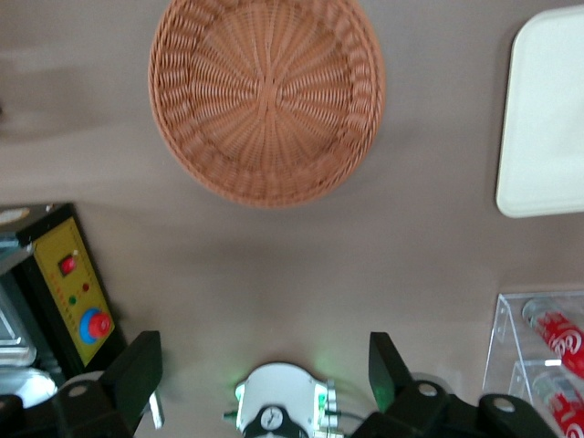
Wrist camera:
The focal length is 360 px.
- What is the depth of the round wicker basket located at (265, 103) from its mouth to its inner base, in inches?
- around 2 inches
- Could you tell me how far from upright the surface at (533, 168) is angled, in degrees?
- around 90°
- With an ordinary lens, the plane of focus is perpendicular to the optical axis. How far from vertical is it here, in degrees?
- around 65°
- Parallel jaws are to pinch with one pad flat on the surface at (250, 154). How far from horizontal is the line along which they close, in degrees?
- around 87°
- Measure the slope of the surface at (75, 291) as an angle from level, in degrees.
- around 88°
